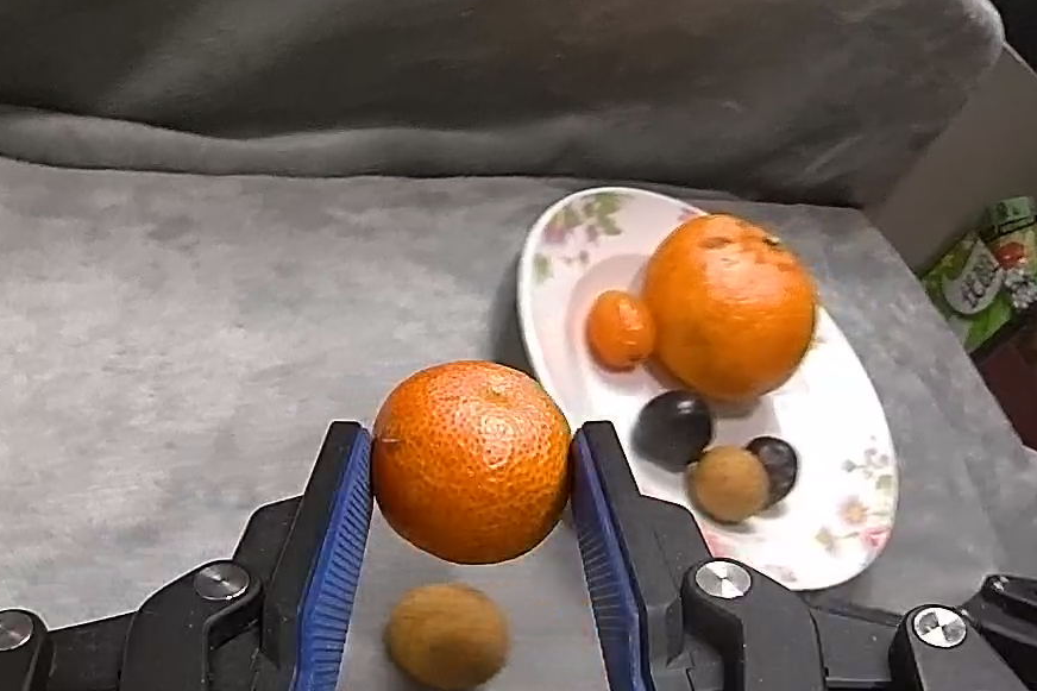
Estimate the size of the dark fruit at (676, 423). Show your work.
Actual span ≈ 2.7 cm
Endpoints: (659, 463), (691, 392)
Span in pixels = √((691 - 659)² + (463 - 392)²) = 78 px
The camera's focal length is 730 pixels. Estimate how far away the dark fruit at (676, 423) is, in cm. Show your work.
Distance from the camera = focal length × actual span / span in pixels = 730 × 2.7 / 78 = 25.3 cm
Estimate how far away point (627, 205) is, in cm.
30.1
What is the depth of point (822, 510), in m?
0.242
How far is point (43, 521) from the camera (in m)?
0.144
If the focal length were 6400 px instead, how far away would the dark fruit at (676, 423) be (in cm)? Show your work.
Distance from the camera = focal length × actual span / span in pixels = 6400 × 2.7 / 78 = 221.5 cm
